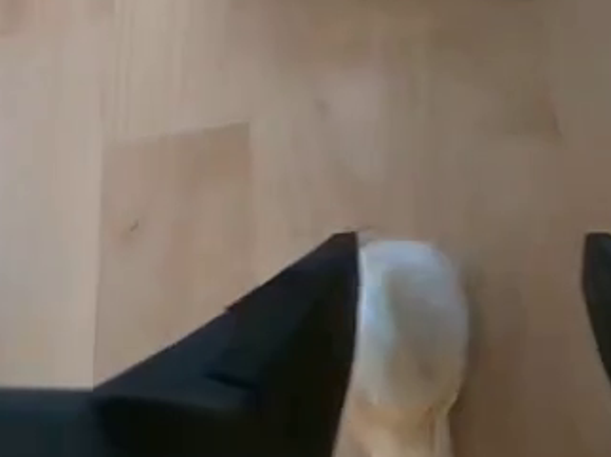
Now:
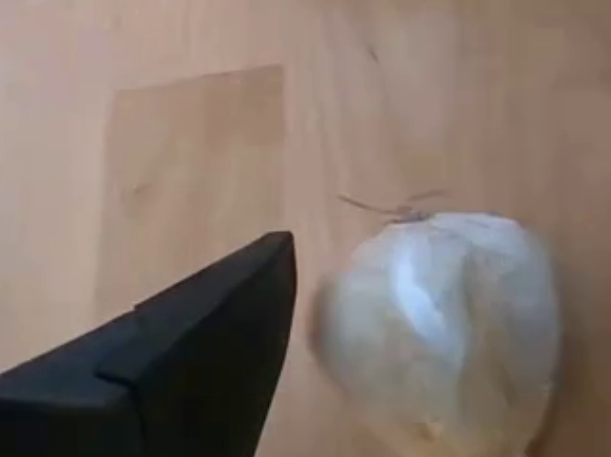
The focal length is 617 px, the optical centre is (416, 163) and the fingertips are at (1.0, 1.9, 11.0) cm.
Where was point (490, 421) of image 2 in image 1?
[415, 395]
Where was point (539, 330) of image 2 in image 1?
[452, 329]
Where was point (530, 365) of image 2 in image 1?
[445, 353]
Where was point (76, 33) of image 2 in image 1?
[70, 96]
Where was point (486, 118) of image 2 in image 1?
[414, 161]
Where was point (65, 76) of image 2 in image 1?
[61, 134]
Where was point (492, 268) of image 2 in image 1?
[414, 282]
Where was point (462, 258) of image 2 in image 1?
[393, 273]
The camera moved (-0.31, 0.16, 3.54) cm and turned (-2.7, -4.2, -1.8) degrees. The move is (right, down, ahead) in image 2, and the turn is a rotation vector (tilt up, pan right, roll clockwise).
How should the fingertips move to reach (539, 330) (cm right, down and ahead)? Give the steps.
Match in image 1: (452, 329)
Lens distortion: small
Corrected for the turn = (452, 329) rotated by (2.7, 4.2, 1.8) degrees = (492, 301)
Shift in x = 492 - 539 = -47 px
Pixels from centre = 492 - 416 = 76 px
Depth = (focal length × move right - pixels from centre × move ahead) / shift = (617 × (-0.31) - 76 × 3.54) / (-47) = (-191.27 - 269.04) / (-47) = -460.31 / (-47) = 9.8 cm
Right of the camera = (x - centre x) × depth / focal length = (539 - 416) × 9.8 / 617 = 2.0 cm
Down from the camera = (y - centre y) × depth / focal length = (330 - 163) × 9.8 / 617 = 2.7 cm
From the fingertips = (right, down, depth) - fingertips = (2.0, 2.7, 9.8) - (1.0, 1.9, 11.0) = (1.0, 0.8, -1.2) cm
Between the fingers? yes
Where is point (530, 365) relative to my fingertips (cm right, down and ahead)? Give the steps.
Match in image 1: (445, 353)
Lens distortion: small
Corrected for the turn = (445, 353) rotated by (2.7, 4.2, 1.8) degrees = (484, 324)
Shift in x = 484 - 530 = -46 px
Pixels from centre = 484 - 416 = 68 px
Depth = (focal length × move right - pixels from centre × move ahead) / shift = (617 × (-0.31) - 68 × 3.54) / (-46) = (-191.27 - 240.72) / (-46) = -431.99 / (-46) = 9.4 cm
Right of the camera = (x - centre x) × depth / focal length = (530 - 416) × 9.4 / 617 = 1.7 cm
Down from the camera = (y - centre y) × depth / focal length = (365 - 163) × 9.4 / 617 = 3.1 cm
From the fingertips = (right, down, depth) - fingertips = (1.7, 3.1, 9.4) - (1.0, 1.9, 11.0) = (0.7, 1.2, -1.6) cm
Between the fingers? yes
